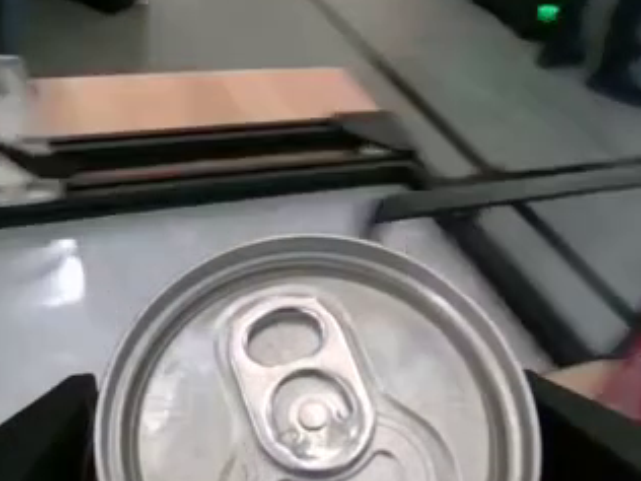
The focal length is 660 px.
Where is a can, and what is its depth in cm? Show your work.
Pixel: (315, 447)
Edge pixels: (94, 452), (538, 452)
Apparent size = 538 - 94 = 444 px
Physical size ≈ 5.6 cm
Distance from the camera = focal length × physical size / apparent size = 660 × 5.6 / 444 = 8.3 cm
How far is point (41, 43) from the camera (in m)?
2.325
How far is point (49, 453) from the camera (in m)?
0.078
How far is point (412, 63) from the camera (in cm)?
257.9
